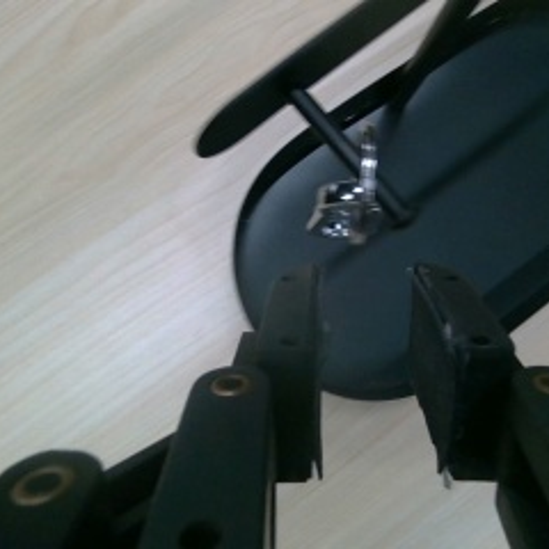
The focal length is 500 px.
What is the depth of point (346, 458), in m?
0.28
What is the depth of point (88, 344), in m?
0.28
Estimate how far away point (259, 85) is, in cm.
10.6
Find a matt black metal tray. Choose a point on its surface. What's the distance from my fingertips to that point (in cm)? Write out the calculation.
Where the fingertips would meet: at (360, 307), depth ≈ 11.4 cm
Matt black metal tray: at (538, 142), depth ≈ 30.3 cm
Ahead = object depth - fingertip depth = 30.3 - 11.4 = 18.9 cm
Right of the fingertips ≈ 12.6 cm
Down from the fingertips ≈ -8.8 cm
Straight-line distance = sqrt(ahead^2 + right^2 + down^2) = sqrt(18.9^2 + 12.6^2 + (-8.8)^2) = 24.4 cm
